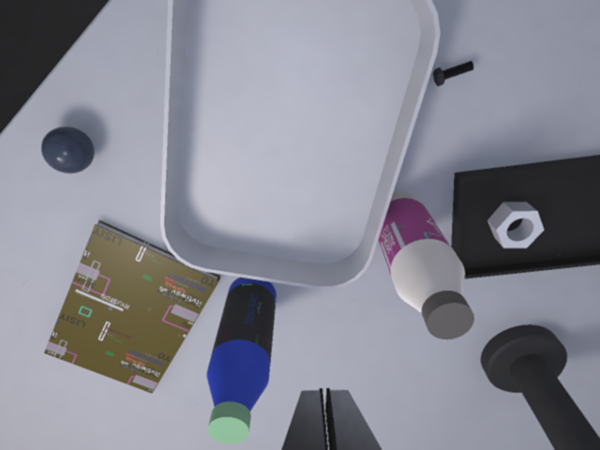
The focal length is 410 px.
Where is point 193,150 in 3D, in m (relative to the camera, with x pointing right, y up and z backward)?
(-0.096, 0.067, -0.364)

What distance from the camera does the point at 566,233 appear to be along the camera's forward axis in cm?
40.2

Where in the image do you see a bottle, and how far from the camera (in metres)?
[425,267], 0.281 metres

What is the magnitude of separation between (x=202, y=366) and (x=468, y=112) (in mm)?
400

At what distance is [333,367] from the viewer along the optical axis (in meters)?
0.489

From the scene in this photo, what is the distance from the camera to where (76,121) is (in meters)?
0.355

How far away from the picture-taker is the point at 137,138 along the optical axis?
0.362m

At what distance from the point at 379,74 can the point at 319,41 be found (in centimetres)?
5.6

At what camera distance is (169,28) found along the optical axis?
11.16 inches

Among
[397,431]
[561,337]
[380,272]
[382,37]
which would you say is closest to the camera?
[382,37]

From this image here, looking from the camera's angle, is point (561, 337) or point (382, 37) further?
point (561, 337)

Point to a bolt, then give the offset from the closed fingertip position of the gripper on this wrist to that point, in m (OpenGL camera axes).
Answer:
(451, 72), offset (0.116, 0.169, -0.222)

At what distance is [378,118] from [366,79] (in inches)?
1.37

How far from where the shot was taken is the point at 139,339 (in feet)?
1.499

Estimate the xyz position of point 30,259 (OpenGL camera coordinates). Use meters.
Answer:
(-0.280, -0.035, -0.420)

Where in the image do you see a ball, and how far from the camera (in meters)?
[67,150], 0.329 meters

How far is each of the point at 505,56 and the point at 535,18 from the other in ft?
0.107

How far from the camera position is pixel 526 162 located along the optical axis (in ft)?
1.219

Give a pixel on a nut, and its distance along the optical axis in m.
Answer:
(521, 231), 0.391 m

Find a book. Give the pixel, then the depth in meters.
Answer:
[128,308], 0.437 meters

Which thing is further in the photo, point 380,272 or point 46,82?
point 380,272

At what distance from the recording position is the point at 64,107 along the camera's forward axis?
350 mm

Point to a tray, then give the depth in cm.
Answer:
(289, 131), 35.6 cm
